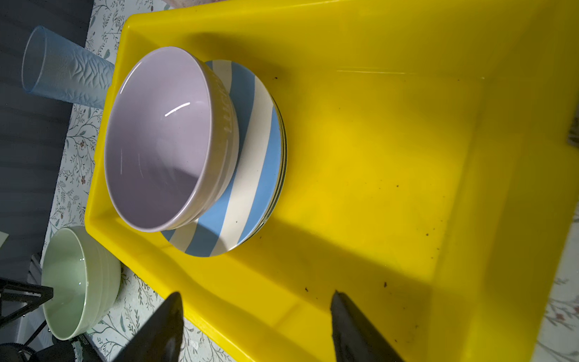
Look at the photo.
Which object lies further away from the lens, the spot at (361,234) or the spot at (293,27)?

the spot at (361,234)

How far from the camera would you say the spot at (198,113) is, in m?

about 0.243 meters

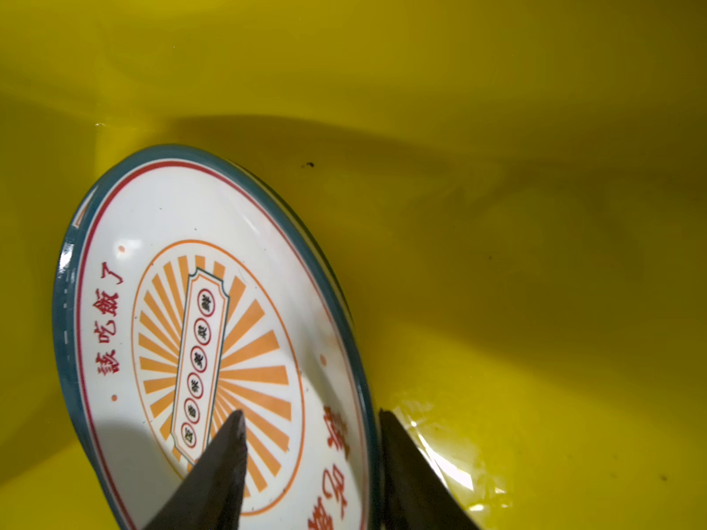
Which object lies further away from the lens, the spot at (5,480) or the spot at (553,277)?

the spot at (5,480)

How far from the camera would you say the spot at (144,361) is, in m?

about 0.151 meters

